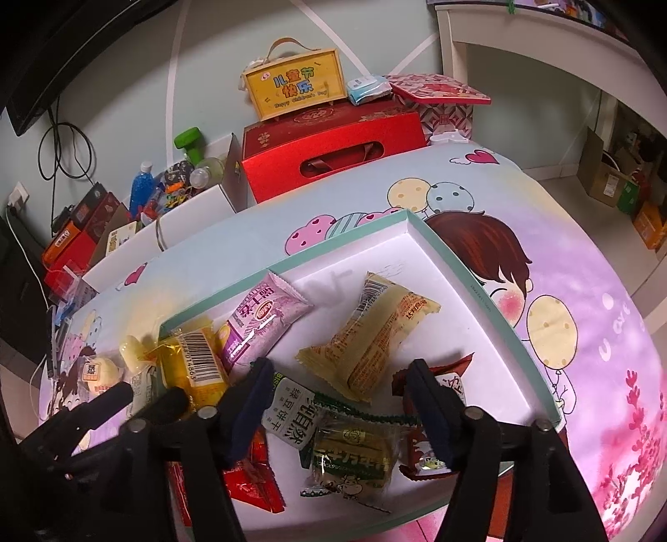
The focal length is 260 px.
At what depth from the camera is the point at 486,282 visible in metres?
0.200

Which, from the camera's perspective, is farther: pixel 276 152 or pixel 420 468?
pixel 276 152

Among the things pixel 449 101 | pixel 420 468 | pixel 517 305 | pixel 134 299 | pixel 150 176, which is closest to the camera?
pixel 420 468

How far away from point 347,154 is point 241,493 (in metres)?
0.477

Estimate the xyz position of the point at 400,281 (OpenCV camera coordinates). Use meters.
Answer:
(0.057, -0.012, 0.228)

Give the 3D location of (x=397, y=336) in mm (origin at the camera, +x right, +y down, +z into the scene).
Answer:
(42, 30, 176)

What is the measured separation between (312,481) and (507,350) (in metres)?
0.174

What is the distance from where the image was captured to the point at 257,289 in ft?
0.697

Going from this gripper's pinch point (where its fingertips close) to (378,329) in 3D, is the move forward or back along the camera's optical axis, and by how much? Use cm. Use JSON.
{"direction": "forward", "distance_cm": 3.4}

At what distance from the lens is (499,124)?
64.4 cm

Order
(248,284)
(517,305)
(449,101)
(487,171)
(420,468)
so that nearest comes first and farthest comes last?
(420,468) < (517,305) < (248,284) < (487,171) < (449,101)

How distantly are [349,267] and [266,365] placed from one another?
162 mm

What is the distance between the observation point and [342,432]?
0.138 meters

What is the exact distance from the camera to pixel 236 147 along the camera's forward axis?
51.4 cm

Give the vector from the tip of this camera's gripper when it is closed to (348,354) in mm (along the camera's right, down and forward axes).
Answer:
(5, 2, 30)

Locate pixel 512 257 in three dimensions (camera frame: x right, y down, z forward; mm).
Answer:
(169, -36, 204)

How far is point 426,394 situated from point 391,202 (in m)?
0.251

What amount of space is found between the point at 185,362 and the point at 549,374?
27.2 centimetres

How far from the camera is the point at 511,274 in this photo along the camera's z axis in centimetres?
19.6

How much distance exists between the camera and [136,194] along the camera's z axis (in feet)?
1.576

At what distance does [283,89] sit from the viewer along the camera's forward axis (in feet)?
1.330

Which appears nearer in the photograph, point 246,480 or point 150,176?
point 246,480

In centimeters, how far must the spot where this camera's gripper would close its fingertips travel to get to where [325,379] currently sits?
4.6

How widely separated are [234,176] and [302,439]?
483 millimetres

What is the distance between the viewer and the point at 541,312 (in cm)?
17.0

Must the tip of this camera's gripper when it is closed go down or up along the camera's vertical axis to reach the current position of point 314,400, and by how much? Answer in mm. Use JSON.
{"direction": "down", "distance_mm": 33}
